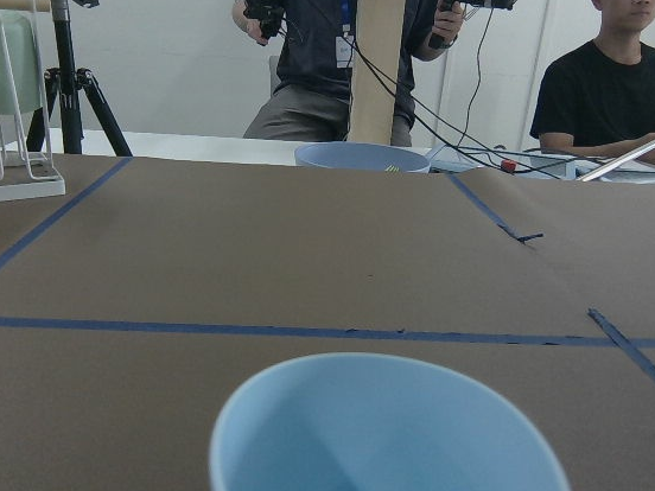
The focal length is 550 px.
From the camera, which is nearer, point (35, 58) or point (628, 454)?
point (628, 454)

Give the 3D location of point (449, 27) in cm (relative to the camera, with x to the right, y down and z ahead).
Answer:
(31.1, -55.7, 140.9)

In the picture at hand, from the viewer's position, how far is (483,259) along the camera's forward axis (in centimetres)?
44.8

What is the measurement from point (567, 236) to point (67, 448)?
44.5 centimetres

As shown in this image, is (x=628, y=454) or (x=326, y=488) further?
(x=628, y=454)

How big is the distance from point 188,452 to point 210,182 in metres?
0.41

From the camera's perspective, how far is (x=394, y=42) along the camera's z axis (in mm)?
1210

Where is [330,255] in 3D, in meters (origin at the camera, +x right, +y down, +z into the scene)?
(0.002, 0.008, 0.431)

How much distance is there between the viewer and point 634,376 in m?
0.30

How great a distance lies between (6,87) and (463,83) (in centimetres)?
232.3

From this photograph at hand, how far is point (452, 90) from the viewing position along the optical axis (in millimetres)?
2558

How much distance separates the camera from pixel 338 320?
1.112 ft

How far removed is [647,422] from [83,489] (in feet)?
0.83

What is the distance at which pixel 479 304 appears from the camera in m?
0.37

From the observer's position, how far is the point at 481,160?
112.6 cm

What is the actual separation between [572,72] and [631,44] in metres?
0.18

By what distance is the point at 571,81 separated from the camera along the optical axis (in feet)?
5.45

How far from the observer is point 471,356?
0.31 metres

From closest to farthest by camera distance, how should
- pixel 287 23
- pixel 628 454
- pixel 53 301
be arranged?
pixel 628 454 < pixel 53 301 < pixel 287 23

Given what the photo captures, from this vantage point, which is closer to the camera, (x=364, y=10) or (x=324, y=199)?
(x=324, y=199)

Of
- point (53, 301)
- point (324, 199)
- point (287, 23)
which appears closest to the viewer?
point (53, 301)

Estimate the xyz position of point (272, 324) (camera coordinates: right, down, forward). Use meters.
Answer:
(-0.033, 0.047, 0.329)

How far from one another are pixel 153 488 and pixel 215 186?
407mm
